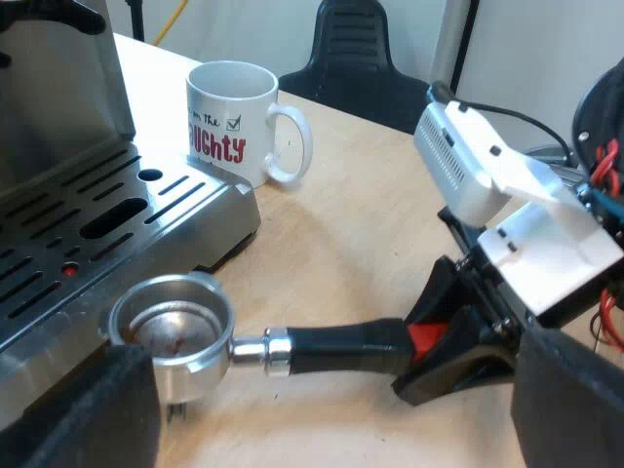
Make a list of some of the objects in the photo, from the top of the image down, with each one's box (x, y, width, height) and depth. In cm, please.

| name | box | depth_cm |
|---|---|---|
| black chair | [279, 0, 149, 134] | 121.0 |
| silver espresso machine | [0, 0, 260, 429] | 41.2 |
| white mug | [186, 60, 127, 127] | 50.0 |

